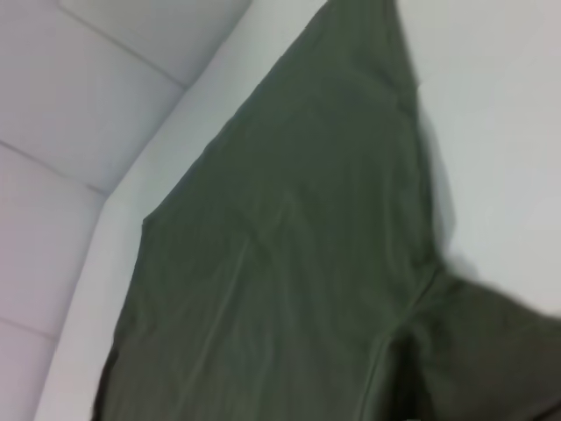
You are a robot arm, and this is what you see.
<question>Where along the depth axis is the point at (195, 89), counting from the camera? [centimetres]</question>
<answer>103.1 cm</answer>
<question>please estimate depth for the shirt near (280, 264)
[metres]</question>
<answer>0.437 m</answer>
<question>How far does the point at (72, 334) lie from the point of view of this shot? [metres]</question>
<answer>0.956 m</answer>
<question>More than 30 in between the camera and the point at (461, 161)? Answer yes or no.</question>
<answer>no</answer>
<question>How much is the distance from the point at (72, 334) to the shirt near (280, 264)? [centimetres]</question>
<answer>66.4 cm</answer>
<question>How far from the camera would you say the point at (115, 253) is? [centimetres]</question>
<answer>96.3 cm</answer>
